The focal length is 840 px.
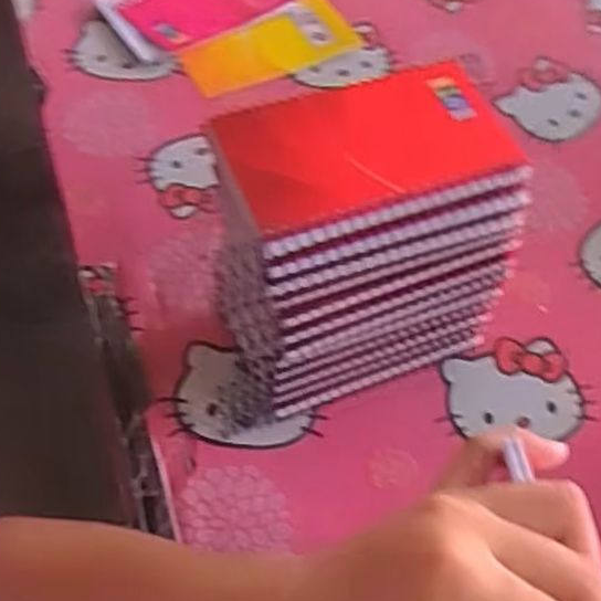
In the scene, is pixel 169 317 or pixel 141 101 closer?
pixel 169 317

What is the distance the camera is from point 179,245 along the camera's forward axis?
1.813 ft

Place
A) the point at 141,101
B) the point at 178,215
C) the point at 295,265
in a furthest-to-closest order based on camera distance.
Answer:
1. the point at 141,101
2. the point at 178,215
3. the point at 295,265

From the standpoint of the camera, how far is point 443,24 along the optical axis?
27.31 inches

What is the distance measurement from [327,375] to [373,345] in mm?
30

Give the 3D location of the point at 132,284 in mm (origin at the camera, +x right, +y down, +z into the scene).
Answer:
(-101, -8, 541)

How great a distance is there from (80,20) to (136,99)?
0.101 metres

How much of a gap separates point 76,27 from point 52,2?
0.086 ft

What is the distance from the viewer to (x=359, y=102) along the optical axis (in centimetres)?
43.1

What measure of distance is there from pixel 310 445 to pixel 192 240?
0.540 ft

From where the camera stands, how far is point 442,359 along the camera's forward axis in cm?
49.0

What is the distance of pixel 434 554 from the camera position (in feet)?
0.722

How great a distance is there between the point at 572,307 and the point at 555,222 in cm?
6.4

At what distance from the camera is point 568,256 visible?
0.539 metres

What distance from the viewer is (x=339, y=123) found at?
0.419 meters

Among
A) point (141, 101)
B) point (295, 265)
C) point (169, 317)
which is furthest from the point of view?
point (141, 101)

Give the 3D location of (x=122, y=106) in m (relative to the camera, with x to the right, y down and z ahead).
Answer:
(-0.123, -0.133, 0.640)

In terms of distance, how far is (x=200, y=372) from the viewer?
1.647ft

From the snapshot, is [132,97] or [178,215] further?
[132,97]

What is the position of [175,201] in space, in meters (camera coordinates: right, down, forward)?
(-0.080, -0.062, 0.582)

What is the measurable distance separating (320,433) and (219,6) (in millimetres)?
388

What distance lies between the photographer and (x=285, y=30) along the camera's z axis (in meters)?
0.687

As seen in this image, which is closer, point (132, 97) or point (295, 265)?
point (295, 265)
